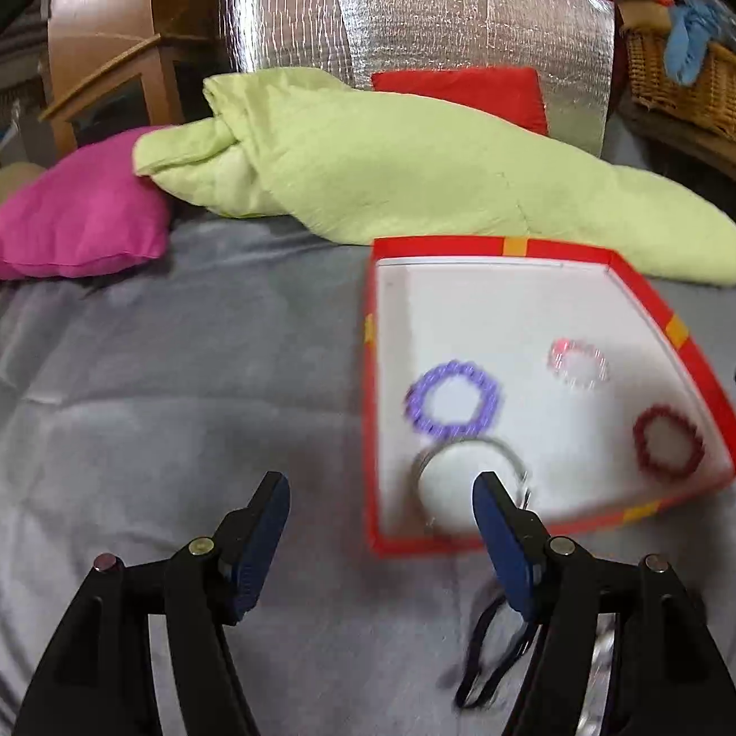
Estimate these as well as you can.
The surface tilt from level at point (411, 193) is 83 deg.
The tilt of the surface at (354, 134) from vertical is 41 deg.
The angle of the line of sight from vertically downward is 43 deg.
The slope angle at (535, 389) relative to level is 0 deg.
